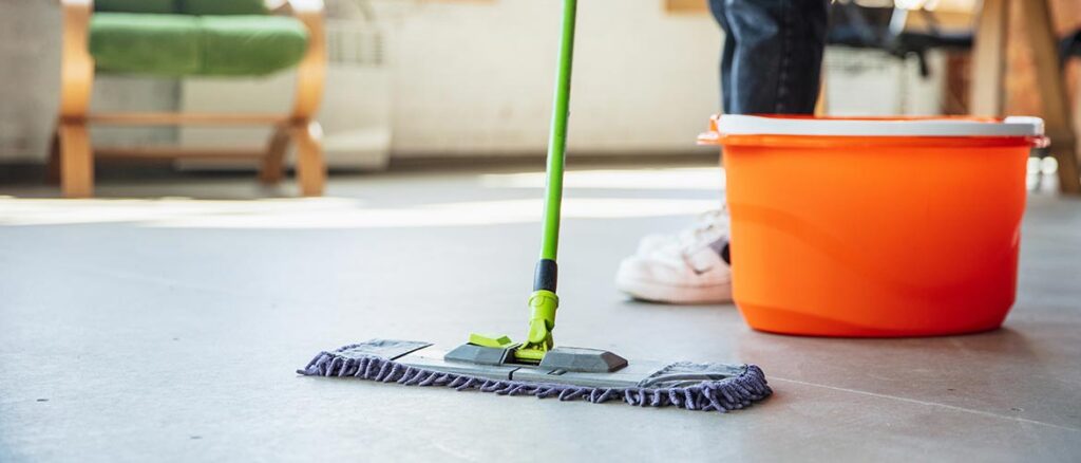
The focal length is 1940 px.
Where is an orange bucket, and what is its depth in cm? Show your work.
Position in the image: (874, 222)
Edge pixels: (732, 222), (1021, 219)
Size in pixels = √((1021 − 732)² + (222 − 219)²) = 289 px
Physical size ≈ 30.6 cm
Distance from the camera = focal length × physical size / size in pixels = 1940 × 30.6 / 289 = 205.4 cm
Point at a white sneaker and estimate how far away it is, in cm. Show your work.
Position in the image: (681, 265)
Edge pixels: (618, 286), (726, 244)
Size in pixels = √((726 − 618)² + (286 − 244)²) = 116 px
Physical size ≈ 14.1 cm
Distance from the camera = focal length × physical size / size in pixels = 1940 × 14.1 / 116 = 235.8 cm
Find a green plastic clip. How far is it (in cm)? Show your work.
Position in the image: (539, 327)
Edge pixels: (530, 362), (548, 291)
Size in pixels = √((548 − 530)² + (362 − 291)²) = 73 px
Physical size ≈ 6.7 cm
Distance from the camera = focal length × physical size / size in pixels = 1940 × 6.7 / 73 = 178.1 cm
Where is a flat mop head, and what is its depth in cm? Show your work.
Position in the image: (547, 375)
Edge pixels: (298, 372), (771, 391)
Size in pixels = √((771 − 298)² + (391 − 372)²) = 473 px
Physical size ≈ 43.0 cm
Distance from the camera = focal length × physical size / size in pixels = 1940 × 43.0 / 473 = 176.4 cm
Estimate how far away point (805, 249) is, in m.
2.07
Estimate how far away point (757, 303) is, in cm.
210.3
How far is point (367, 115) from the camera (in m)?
5.08
